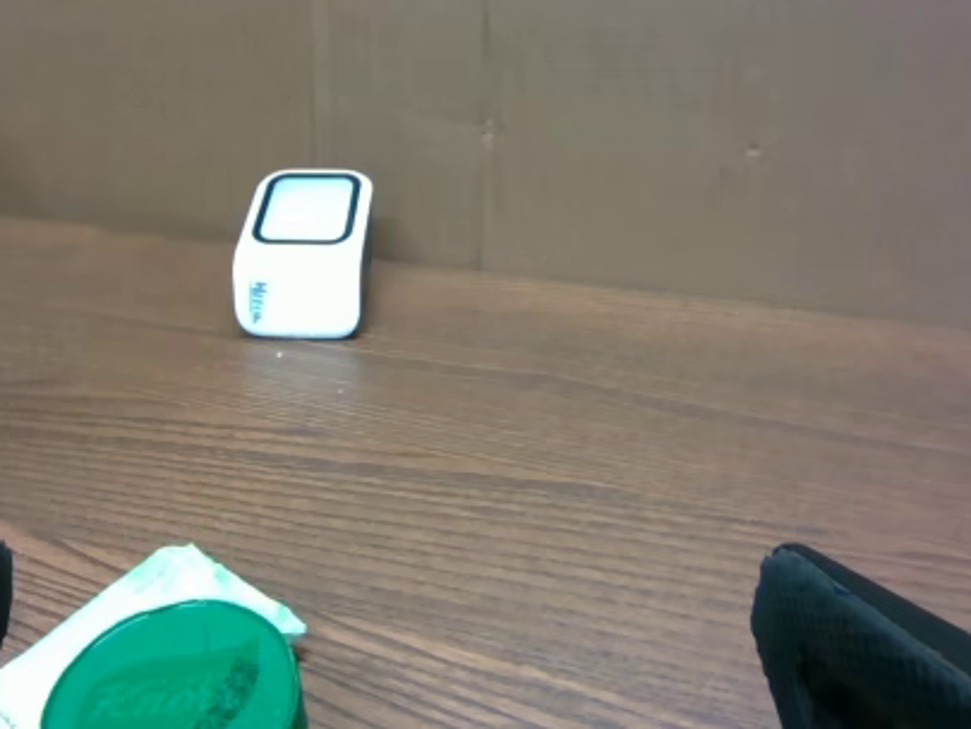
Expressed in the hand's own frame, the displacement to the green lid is 54mm to the left, 107mm down and 76mm forward.
